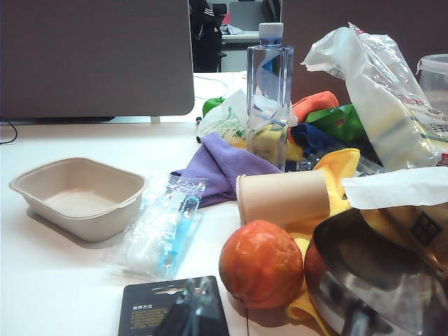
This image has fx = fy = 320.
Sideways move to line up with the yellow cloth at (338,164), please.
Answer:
15.1 centimetres right, roughly.
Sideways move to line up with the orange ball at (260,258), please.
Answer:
3.3 centimetres right, roughly.
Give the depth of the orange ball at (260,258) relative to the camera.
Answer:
Its depth is about 25.7 centimetres.
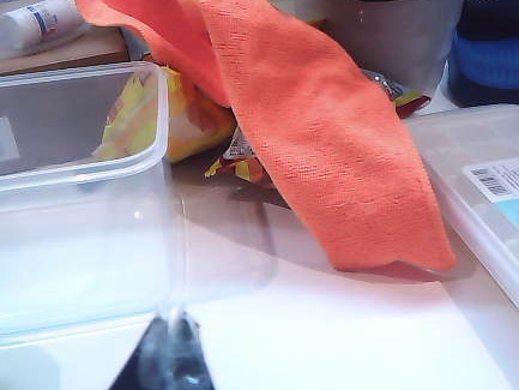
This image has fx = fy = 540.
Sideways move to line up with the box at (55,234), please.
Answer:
8.0 centimetres left, roughly.
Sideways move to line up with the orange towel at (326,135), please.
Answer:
6.9 centimetres right, roughly.
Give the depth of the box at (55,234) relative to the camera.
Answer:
Its depth is about 28.9 centimetres.
